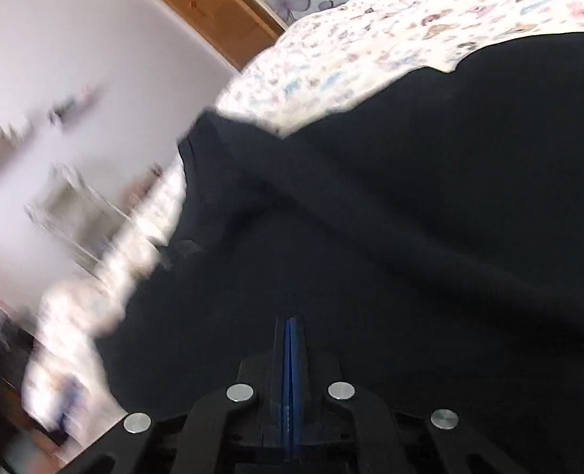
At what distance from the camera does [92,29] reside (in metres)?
2.130

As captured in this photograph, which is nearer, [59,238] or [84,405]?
[84,405]

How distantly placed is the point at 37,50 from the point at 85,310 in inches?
107.07

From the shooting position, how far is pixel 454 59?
0.242m

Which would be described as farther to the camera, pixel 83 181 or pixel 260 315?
pixel 83 181

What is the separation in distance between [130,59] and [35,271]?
1.974 meters

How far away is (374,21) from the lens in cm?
54.3

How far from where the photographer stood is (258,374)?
0.086 meters

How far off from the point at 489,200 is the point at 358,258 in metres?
0.081

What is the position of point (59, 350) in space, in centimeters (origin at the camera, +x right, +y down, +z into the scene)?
(-41.5, 20.1, 45.6)

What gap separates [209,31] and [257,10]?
112.8 cm

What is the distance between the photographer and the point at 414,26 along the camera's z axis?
35.2cm

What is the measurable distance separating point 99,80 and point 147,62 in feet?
1.726

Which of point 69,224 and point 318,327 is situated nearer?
point 318,327

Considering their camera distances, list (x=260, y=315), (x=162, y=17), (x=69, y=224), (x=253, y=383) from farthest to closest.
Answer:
(x=162, y=17) > (x=69, y=224) > (x=260, y=315) > (x=253, y=383)

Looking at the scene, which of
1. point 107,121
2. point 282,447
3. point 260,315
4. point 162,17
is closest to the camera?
point 282,447

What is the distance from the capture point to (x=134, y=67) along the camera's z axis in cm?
242.4

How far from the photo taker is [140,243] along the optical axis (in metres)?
0.585

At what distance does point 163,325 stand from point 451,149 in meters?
0.282

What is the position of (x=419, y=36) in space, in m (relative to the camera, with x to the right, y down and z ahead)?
(0.157, -0.247, 0.331)

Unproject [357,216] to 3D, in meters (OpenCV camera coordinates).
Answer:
(0.037, -0.012, 0.185)

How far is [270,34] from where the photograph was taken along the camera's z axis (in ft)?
6.783

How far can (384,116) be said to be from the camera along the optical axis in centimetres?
21.1
